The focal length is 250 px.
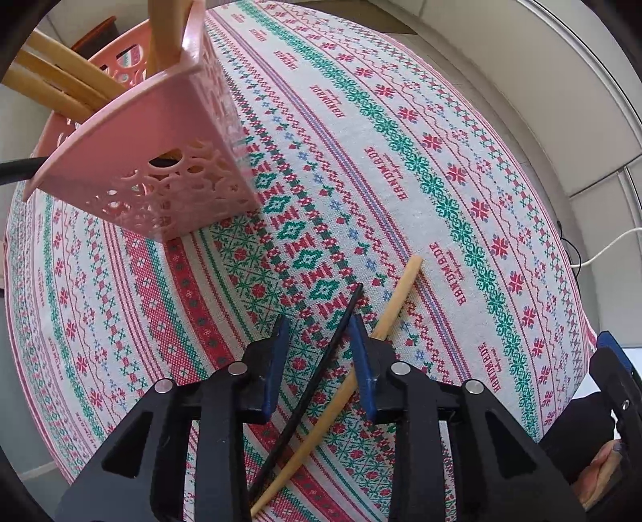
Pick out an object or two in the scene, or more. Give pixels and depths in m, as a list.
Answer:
- pink basket [160, 160]: 0.066 m
- black chopstick [323, 362]: 0.114 m
- tablecloth [441, 180]: 0.138 m
- wooden chopstick [395, 297]: 0.120 m

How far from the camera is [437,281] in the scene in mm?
127

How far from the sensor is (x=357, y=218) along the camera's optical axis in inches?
5.17

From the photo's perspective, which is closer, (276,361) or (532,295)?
(276,361)

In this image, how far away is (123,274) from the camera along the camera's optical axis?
121mm

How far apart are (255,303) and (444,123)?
18.1 centimetres

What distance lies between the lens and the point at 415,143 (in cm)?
14.3

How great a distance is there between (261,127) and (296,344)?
133 millimetres

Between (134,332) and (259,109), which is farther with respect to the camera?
(259,109)

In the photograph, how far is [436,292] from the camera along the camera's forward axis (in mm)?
125

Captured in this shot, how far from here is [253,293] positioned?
12.2 centimetres

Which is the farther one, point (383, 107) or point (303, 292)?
point (383, 107)

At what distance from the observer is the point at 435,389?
0.064m

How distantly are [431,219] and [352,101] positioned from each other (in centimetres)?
10.0

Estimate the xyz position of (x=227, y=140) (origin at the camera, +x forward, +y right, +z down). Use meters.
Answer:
(0.074, -0.032, -0.042)

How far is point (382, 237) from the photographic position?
0.130 metres

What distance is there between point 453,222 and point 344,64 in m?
0.157

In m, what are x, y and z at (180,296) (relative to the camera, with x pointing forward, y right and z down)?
(0.120, -0.077, 0.019)
